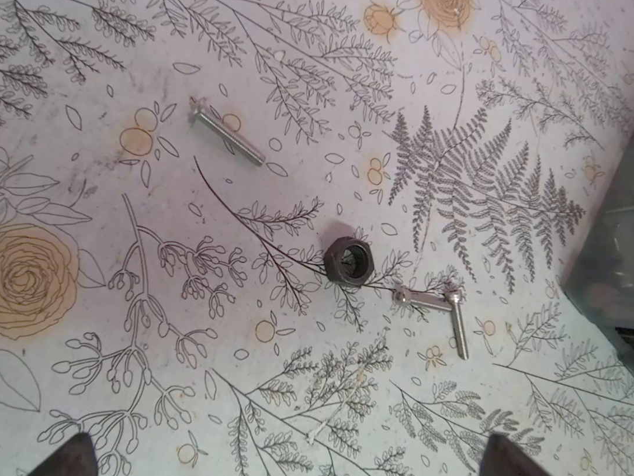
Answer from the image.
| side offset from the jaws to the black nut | right 0.026 m |
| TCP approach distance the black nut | 0.103 m |
